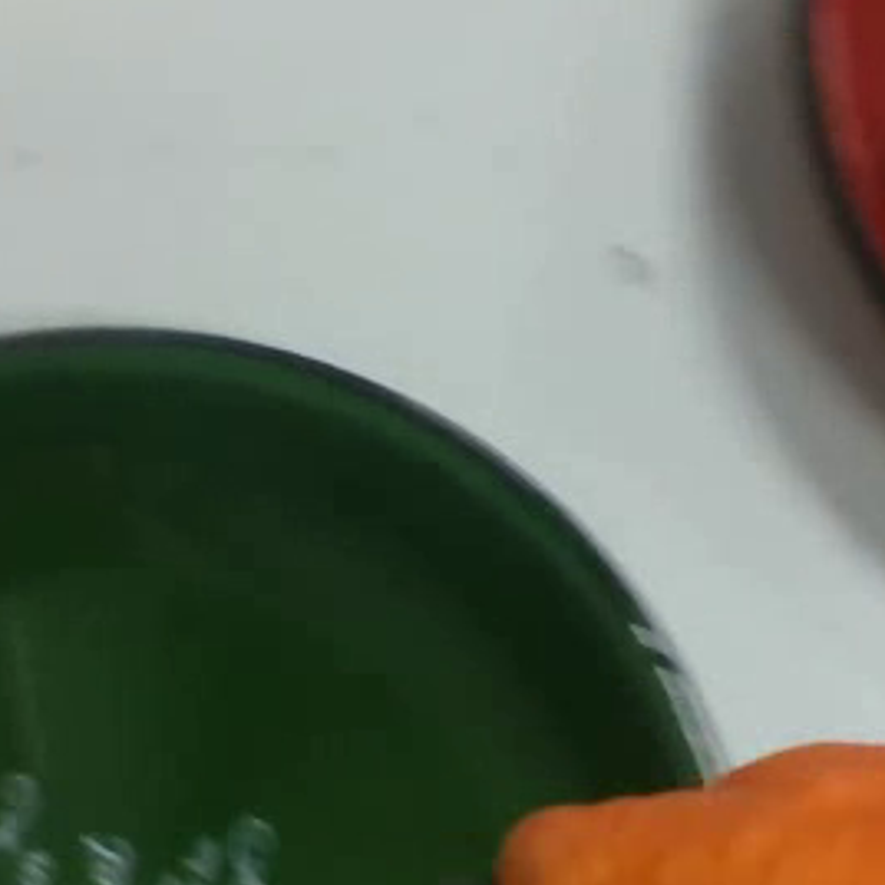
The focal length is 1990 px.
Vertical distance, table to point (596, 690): 2.4cm
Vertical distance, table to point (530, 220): 0.0cm
